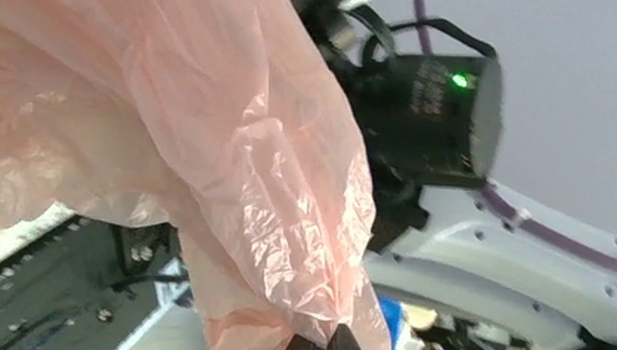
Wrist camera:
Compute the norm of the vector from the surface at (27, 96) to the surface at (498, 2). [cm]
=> ~60.5 cm
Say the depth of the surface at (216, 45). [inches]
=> ~5.0 in
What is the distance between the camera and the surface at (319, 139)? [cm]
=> ~12.4 cm
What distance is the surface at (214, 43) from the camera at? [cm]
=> ~12.8 cm
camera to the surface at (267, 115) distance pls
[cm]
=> ~12.1 cm
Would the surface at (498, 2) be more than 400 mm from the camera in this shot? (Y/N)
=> Y
